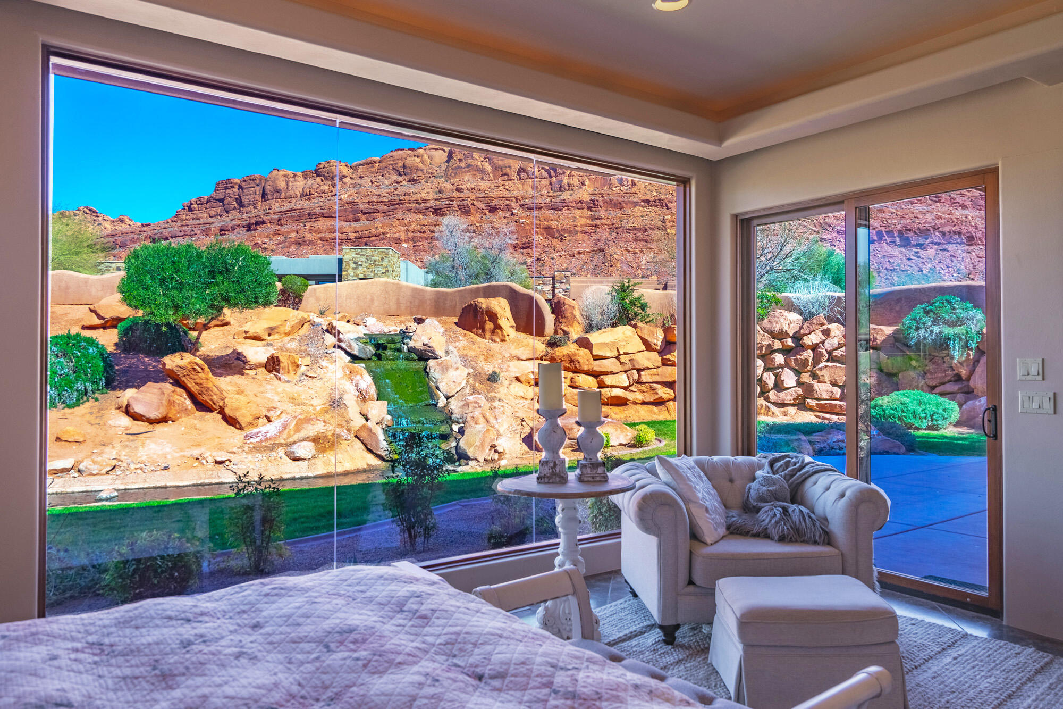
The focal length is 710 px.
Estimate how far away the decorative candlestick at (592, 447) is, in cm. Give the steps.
Edges: (590, 421), (592, 481)
Real size: about 30.3 cm
Size in pixels = sqrt((592 - 590)^2 + (481 - 421)^2) = 60 px
Depth = focal length * real size / size in pixels = 710 * 30.3 / 60 = 358.6 cm
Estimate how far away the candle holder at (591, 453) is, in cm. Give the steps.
Edges: (589, 421), (592, 481)
Real size: about 30.3 cm
Size in pixels = sqrt((592 - 589)^2 + (481 - 421)^2) = 60 px
Depth = focal length * real size / size in pixels = 710 * 30.3 / 60 = 358.6 cm
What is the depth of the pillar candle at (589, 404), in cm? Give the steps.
Edges: (589, 390), (589, 421)
Real size: about 15.9 cm
Size in pixels = 421 - 390 = 31 px
Depth = focal length * real size / size in pixels = 710 * 15.9 / 31 = 364.2 cm
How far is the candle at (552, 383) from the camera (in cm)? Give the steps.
Edges: (551, 362), (551, 409)
Real size: about 23.2 cm
Size in pixels = 409 - 362 = 47 px
Depth = focal length * real size / size in pixels = 710 * 23.2 / 47 = 350.5 cm
